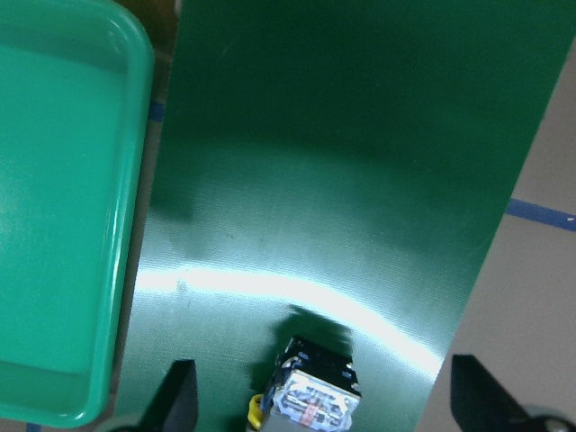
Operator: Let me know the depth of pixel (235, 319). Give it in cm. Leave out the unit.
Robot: 19.3
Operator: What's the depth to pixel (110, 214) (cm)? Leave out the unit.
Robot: 23.2
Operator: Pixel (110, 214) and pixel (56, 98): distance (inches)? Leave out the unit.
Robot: 2.7
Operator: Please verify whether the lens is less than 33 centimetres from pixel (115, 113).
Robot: yep
